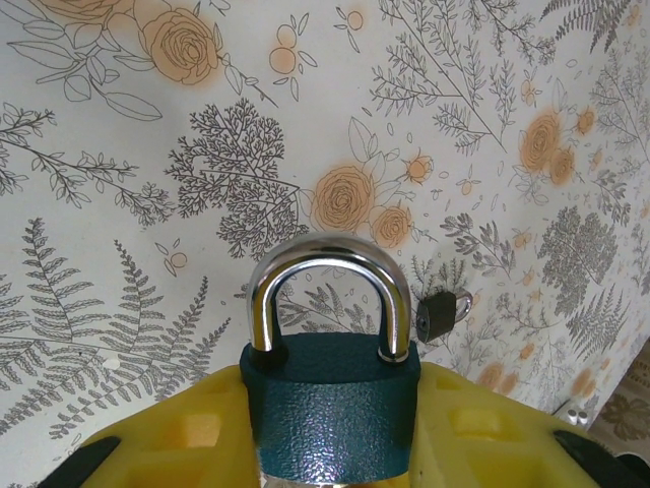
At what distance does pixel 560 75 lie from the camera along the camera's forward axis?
0.278 metres

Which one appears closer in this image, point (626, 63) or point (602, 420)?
point (626, 63)

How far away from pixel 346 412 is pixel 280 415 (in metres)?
0.014

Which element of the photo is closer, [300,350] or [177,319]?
[300,350]

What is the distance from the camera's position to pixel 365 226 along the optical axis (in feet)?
0.764

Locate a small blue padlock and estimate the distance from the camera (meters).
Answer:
(331, 407), 0.080 meters

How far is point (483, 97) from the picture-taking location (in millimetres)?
247

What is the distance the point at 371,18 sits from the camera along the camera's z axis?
191 mm

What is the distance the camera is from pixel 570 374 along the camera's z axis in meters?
0.475

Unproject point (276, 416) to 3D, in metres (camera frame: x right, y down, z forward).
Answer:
(-0.011, 0.035, 0.081)

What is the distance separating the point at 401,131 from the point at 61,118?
0.161m

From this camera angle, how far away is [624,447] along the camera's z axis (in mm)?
590

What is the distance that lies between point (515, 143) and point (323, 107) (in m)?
0.158

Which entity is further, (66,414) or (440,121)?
(440,121)

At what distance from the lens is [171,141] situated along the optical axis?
16.5 cm

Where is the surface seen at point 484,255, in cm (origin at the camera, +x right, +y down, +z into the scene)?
(12.0, 0.8, 30.4)

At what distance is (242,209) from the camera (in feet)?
0.627
